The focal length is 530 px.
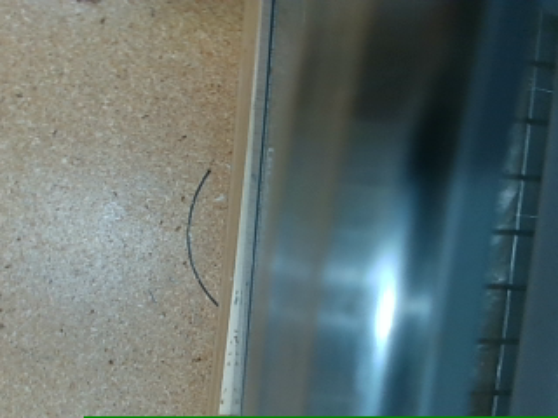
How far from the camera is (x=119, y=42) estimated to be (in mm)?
271

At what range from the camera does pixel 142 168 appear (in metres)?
0.280

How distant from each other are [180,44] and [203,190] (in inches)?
3.02

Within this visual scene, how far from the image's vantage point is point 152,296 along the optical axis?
0.288 meters

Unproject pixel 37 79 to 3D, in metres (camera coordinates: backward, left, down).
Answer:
(-0.265, 0.123, -0.063)

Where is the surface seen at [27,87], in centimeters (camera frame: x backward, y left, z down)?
(-26.5, 12.8, -5.9)

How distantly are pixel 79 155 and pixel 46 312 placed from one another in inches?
3.27

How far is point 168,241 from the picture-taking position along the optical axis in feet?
0.940

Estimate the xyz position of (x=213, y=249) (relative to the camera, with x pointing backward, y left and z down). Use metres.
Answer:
(-0.292, 0.040, 0.024)

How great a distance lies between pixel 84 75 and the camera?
0.269 m

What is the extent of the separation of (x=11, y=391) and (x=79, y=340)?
43 mm

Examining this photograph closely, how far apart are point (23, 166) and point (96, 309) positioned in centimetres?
8.2

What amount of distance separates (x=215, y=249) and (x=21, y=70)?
131 mm

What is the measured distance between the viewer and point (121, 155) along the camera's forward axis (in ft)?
0.908

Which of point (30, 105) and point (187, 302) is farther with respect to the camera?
point (187, 302)

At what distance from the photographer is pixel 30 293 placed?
0.276 metres

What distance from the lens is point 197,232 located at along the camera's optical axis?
0.289 meters

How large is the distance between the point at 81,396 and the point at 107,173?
0.120m

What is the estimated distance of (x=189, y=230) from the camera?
28.8cm

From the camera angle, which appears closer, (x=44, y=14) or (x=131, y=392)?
(x=44, y=14)

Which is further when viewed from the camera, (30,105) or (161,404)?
(161,404)
